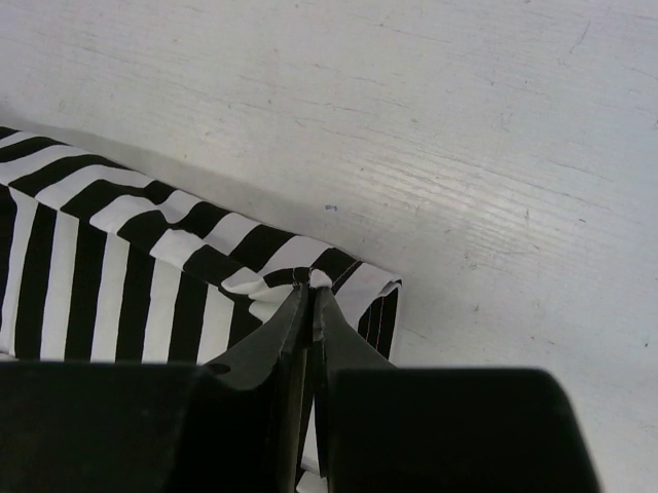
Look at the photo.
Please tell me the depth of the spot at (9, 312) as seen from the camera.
~27.8 cm
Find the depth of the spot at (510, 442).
~3.0 cm
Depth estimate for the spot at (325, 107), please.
~22.6 cm
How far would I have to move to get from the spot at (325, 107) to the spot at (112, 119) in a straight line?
~14.1 cm
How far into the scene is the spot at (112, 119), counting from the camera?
~25.7 cm
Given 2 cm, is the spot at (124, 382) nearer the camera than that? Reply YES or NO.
NO
